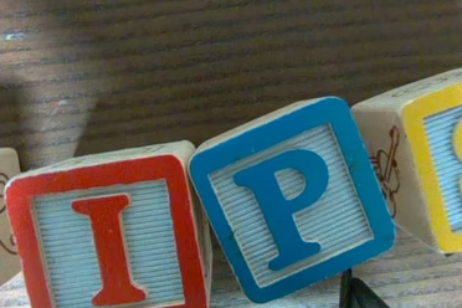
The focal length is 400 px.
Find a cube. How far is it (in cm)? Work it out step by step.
Position in the image: (281, 173)
Opposite edges: (215, 230), (370, 164)
Apparent size = sqrt((370 - 215)^2 + (230 - 164)^2) = 168 px
Physical size: about 2.9 cm
Depth = focal length * physical size / apparent size = 400 * 2.9 / 168 = 6.9 cm
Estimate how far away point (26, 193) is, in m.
0.065
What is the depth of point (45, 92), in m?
0.092
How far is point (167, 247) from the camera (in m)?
0.068
